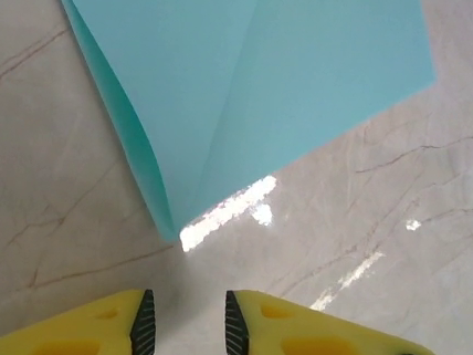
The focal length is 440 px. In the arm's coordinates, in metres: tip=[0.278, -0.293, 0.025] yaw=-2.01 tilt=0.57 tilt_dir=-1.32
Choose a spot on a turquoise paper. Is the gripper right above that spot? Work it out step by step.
Turquoise paper: pixel (244, 12)
Where the gripper would land: (174, 297)
Offset right in the picture ~ 0.017 m
Offset up in the picture ~ 0.064 m
Picture right, in the arm's axes = (cos(yaw), sin(yaw)) = (cos(-2.01), sin(-2.01)) = (-0.425, -0.905)
Picture up, in the arm's axes = (-sin(yaw), cos(yaw)) = (0.905, -0.425)
Move = offset right * picture right + offset up * picture up = 0.017 * (-0.425, -0.905) + 0.064 * (0.905, -0.425) = (0.051, -0.043) m
Goal = tip + move = (0.278, -0.293) + (0.051, -0.043) = (0.329, -0.336) m
Distance to move = sqrt(0.051**2 + (-0.043)**2) = 0.067 m
Lined up (within 0.02 m)? 0.067 >= 0.02, so no
